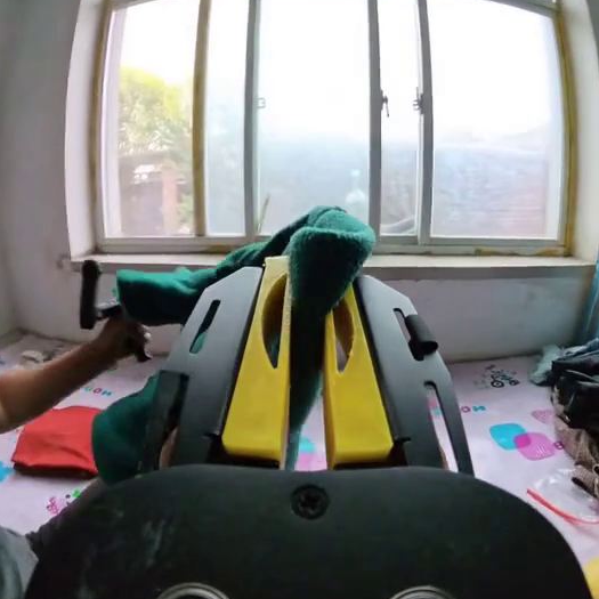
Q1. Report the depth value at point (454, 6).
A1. Approximately 35.7 inches.

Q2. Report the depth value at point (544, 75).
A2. Approximately 39.4 inches.

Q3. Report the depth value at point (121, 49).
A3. Approximately 42.3 inches.

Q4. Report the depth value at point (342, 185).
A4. Approximately 50.2 inches.

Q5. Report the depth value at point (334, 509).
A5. Approximately 1.9 inches.

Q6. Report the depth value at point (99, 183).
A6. Approximately 51.1 inches.

